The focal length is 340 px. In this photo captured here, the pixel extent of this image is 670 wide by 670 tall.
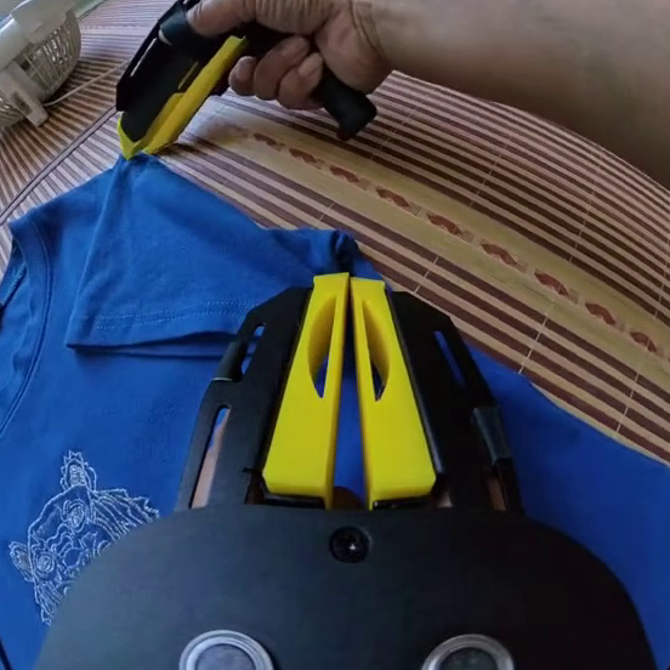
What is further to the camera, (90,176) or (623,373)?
(90,176)

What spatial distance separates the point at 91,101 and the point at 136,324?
1.533 ft

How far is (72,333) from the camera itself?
25.2 cm

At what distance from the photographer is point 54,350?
252mm

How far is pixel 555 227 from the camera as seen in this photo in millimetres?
256

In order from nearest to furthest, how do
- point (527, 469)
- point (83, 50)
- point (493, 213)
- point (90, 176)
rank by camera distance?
1. point (527, 469)
2. point (493, 213)
3. point (90, 176)
4. point (83, 50)

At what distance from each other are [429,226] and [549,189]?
0.135 m

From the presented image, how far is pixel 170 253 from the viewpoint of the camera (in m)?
0.266

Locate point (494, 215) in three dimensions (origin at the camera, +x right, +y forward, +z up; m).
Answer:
(0.139, 0.263, 0.100)

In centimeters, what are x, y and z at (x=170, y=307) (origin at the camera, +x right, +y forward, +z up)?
(-13.1, 25.3, 1.9)

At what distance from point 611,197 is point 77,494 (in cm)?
56.2

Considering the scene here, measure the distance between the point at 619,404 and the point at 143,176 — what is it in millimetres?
482

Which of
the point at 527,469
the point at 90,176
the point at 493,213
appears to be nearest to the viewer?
the point at 527,469

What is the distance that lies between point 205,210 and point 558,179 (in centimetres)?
33.9

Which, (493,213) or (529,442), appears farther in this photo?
(493,213)

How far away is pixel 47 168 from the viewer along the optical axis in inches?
13.55

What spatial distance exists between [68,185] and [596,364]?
0.589 meters

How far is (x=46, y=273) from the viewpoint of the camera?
27.2 centimetres

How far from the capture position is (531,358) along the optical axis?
23.0 cm

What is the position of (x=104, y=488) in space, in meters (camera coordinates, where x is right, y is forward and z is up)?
(-0.176, 0.218, -0.125)

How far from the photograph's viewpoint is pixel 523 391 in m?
0.219

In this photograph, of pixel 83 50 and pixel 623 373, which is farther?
pixel 83 50

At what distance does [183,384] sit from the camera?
0.792 feet
